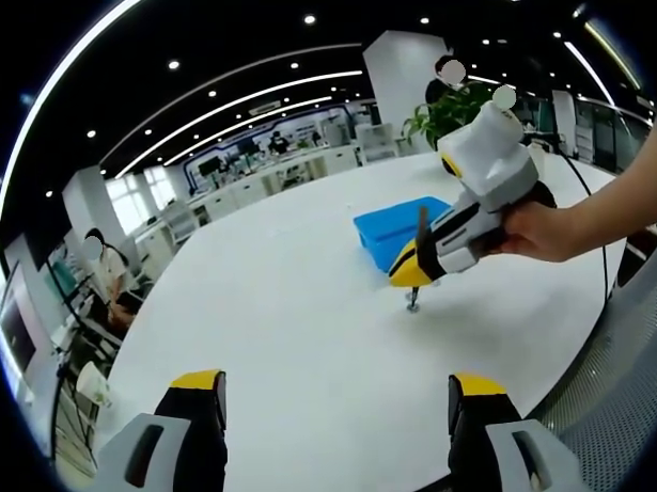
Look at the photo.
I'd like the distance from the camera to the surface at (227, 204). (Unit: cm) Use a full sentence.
The range from the camera to the surface at (227, 204) is 252.2 cm.
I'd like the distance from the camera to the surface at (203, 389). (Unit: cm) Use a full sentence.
The range from the camera to the surface at (203, 389) is 7.3 cm.
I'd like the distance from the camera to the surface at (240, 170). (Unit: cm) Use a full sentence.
The range from the camera to the surface at (240, 170) is 503.1 cm.
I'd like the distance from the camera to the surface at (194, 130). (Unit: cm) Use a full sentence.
The range from the camera to the surface at (194, 130) is 447.9 cm.
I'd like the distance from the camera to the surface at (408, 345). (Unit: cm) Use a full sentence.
The range from the camera to the surface at (408, 345) is 20.9 cm.
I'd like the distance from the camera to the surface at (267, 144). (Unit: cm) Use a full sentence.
The range from the camera to the surface at (267, 144) is 508.1 cm.
